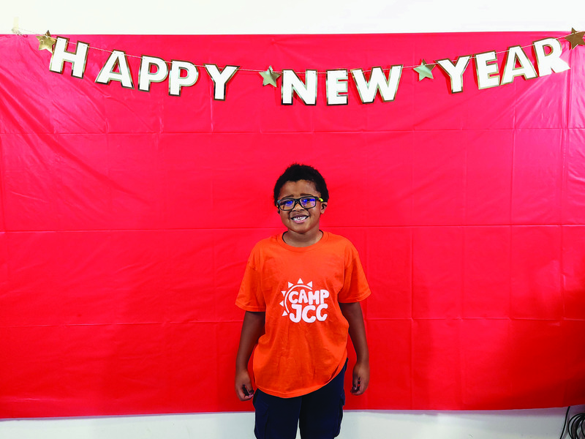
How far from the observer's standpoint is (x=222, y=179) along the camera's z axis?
149 centimetres

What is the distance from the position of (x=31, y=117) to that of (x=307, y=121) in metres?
1.10

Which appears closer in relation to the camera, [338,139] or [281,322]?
[281,322]

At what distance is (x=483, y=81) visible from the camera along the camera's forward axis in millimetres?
1452

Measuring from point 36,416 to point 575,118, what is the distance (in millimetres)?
2562

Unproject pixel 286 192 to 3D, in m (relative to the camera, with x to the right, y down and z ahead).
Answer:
(-0.02, -0.09, 1.19)

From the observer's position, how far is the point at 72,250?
4.91 ft

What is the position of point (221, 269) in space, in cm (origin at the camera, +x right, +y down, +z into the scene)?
(-30, 21, 152)

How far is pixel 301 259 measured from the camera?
3.84 ft

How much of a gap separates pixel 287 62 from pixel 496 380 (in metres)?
1.60

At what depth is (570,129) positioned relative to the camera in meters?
1.49

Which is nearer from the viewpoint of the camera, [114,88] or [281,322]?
[281,322]

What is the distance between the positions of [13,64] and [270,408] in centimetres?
162

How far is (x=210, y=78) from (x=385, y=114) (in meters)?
0.71

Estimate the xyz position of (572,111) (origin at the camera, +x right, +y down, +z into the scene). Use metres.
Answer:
(1.13, -0.44, 1.48)

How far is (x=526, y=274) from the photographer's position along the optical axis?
153cm

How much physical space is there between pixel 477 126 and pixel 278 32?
2.94 ft

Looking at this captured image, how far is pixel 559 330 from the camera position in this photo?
1.55 meters

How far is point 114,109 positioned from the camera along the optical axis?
4.78 feet

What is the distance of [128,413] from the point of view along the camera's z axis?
1580 mm
